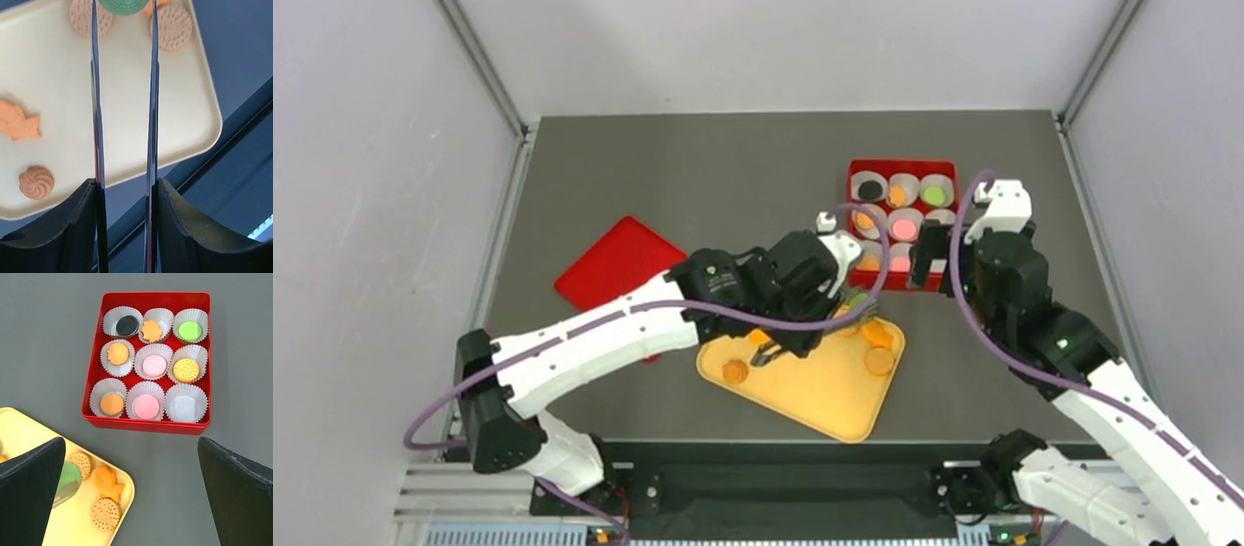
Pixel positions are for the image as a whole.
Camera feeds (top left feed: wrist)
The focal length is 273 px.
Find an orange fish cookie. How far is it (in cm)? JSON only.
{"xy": [13, 119], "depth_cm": 30.5}
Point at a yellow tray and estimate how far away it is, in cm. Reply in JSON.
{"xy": [107, 108], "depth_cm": 32.6}
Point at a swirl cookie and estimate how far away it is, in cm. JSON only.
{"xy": [36, 182], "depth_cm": 33.0}
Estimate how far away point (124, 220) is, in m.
0.377
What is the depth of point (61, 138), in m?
0.332
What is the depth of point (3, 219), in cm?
34.2
